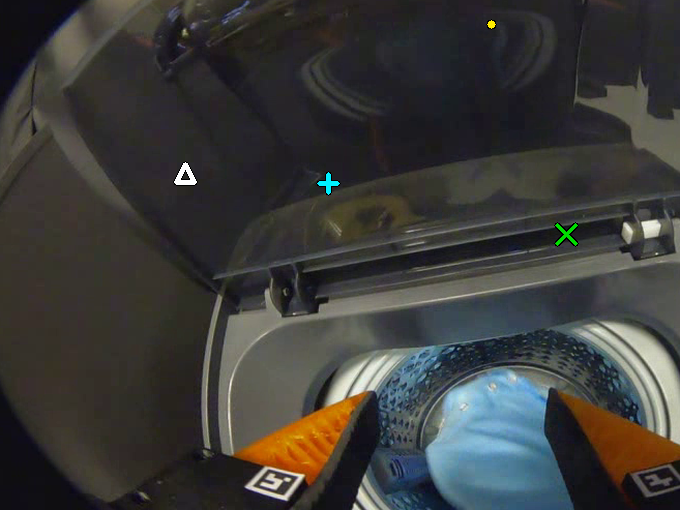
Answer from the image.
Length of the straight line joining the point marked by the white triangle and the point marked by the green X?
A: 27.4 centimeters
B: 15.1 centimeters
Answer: A
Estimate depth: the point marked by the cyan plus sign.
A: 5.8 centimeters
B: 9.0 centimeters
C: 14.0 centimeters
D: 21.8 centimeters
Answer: D
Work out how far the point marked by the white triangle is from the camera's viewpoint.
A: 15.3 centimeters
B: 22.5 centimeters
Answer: B
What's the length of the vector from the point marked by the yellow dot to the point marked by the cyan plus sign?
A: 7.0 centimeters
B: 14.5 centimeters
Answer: B
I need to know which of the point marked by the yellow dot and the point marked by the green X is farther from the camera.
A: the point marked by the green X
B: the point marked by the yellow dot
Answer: A
